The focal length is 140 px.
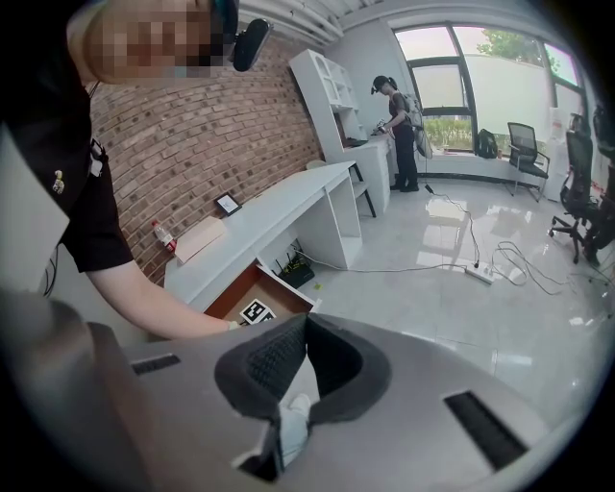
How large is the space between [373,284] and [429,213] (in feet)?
3.89

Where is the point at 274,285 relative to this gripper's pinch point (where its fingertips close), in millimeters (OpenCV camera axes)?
(-127, 105, 501)

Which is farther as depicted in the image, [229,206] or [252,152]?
[252,152]

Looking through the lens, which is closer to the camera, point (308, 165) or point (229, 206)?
point (229, 206)

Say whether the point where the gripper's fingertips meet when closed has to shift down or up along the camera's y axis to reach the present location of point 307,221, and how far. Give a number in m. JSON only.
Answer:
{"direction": "up", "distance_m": 0.265}

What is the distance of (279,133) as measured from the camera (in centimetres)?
114.5

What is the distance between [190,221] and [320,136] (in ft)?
5.25

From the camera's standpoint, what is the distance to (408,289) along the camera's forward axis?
864mm

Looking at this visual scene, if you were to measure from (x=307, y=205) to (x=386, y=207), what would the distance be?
1.59 m

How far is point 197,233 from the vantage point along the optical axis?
0.57m

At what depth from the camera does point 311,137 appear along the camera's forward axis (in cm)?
149.2

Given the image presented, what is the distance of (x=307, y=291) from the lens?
116.7 centimetres

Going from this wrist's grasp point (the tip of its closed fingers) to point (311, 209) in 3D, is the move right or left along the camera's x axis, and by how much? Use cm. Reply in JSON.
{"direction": "right", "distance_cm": 5.1}

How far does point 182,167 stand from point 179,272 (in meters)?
0.66

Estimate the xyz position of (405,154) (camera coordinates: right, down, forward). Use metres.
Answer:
(1.397, -1.335, 1.590)

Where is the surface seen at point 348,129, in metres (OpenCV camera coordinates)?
(0.655, -1.833, 1.800)

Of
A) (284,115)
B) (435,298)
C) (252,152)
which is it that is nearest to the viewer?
(435,298)

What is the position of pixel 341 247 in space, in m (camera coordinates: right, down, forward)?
(0.267, -0.014, 1.050)

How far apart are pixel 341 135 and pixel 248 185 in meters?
1.78

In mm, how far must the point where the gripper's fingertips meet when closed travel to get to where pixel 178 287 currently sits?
514

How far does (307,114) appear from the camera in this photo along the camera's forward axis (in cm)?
137.5

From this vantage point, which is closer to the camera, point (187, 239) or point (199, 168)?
point (187, 239)

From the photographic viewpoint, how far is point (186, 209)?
0.73 meters

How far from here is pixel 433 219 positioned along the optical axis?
4.115 ft

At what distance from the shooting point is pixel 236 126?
2.778 ft

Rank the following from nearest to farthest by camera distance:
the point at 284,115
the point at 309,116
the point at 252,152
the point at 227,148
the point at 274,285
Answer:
the point at 274,285, the point at 227,148, the point at 252,152, the point at 284,115, the point at 309,116

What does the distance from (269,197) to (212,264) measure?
22.93 inches
